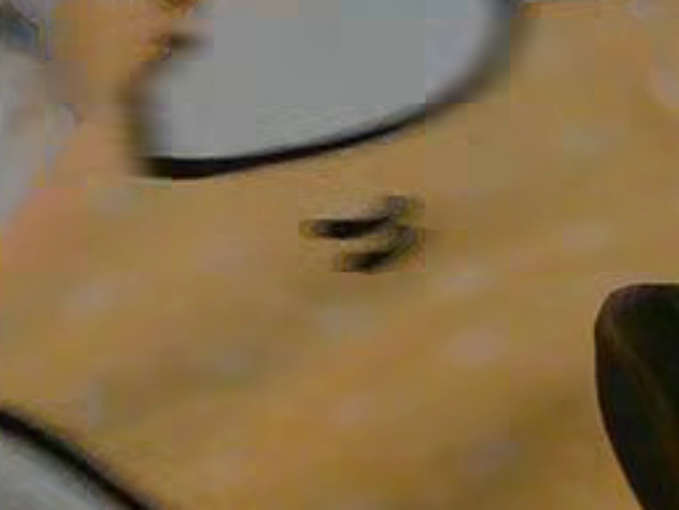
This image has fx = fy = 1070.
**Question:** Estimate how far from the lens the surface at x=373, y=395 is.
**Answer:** Looks like 0.215 m.

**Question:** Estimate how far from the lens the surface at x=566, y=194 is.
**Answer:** Looks like 0.243 m.

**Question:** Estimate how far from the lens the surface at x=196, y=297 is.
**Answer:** Looks like 0.223 m.

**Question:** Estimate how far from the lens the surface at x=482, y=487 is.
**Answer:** Looks like 0.207 m.

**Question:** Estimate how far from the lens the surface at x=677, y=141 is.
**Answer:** Looks like 0.254 m.

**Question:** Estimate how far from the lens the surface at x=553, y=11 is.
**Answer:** Looks like 0.278 m.

